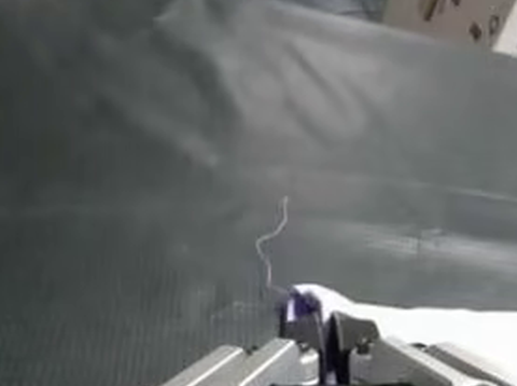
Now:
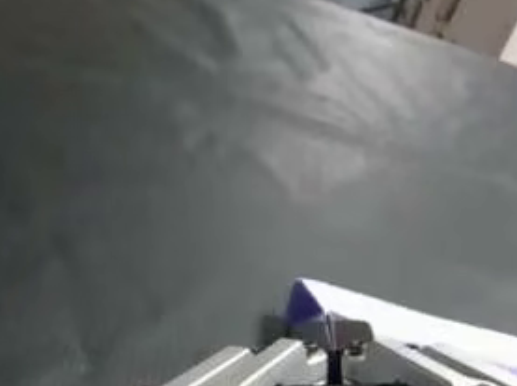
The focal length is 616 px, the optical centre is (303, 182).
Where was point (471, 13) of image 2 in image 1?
out of view
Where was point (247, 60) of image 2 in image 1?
[252, 131]
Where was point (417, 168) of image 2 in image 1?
[488, 269]
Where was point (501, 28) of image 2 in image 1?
out of view
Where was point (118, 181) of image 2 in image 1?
out of view
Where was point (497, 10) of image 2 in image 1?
out of view
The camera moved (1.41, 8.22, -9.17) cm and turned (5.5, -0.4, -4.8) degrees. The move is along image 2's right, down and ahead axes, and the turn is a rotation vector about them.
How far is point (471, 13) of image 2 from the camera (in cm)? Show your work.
Same point in image 1: out of view, so can't triangulate
Depth by eye ≈ 148.9 cm
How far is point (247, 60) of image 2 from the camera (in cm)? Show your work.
Same point in image 1: (252, 131)
Lens distortion: small
Without the rotation = (252, 131) rotated by (-5.5, 0.4, 4.8) degrees = (258, 186)
Shift in y = 186 - 60 = 126 px
Pixels from centre = 186 - 182 = 4 px
Depth = (focal length * move down - pixels from centre * move ahead) / shift = (616 * 8.22 - 4 * (-9.17)) / 126 = (5063.52 - (-36.68)) / 126 = 5100.2 / 126 = 40.5 cm
